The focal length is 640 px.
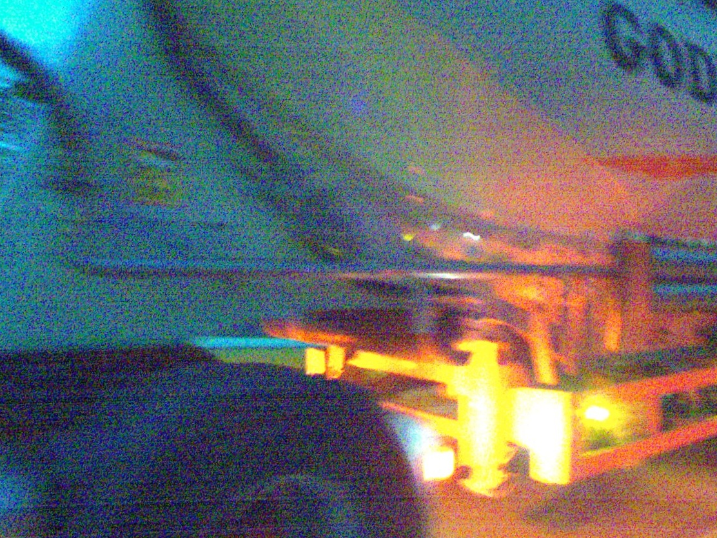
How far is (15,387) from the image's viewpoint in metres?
3.25

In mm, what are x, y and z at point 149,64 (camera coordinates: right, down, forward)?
(-786, -754, 2616)

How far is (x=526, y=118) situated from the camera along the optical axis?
2.97 meters

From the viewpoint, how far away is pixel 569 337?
386 cm

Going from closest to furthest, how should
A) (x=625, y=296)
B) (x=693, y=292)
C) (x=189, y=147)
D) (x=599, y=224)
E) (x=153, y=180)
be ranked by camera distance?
(x=189, y=147) → (x=153, y=180) → (x=599, y=224) → (x=693, y=292) → (x=625, y=296)

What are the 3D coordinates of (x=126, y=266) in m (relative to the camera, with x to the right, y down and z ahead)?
(-0.94, -0.01, 2.80)

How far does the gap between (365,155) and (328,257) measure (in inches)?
20.8

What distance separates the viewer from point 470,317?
309 centimetres

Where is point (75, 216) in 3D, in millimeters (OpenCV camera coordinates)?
(-1156, -208, 2860)

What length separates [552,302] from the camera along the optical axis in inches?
146

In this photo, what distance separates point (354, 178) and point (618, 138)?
4.70ft

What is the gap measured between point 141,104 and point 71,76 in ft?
1.28

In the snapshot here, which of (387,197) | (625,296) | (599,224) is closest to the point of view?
(387,197)

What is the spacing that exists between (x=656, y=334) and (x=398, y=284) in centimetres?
229

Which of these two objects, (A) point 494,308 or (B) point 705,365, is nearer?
(A) point 494,308

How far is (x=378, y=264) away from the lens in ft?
10.5

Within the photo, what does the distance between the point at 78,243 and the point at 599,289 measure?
2.81 m

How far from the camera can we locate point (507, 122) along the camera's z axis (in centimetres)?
296

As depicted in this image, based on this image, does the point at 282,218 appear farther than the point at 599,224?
No

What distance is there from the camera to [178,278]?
2801 mm

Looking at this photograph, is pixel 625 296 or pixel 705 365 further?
pixel 705 365

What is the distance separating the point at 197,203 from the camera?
269 centimetres

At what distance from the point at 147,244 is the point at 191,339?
0.42 metres
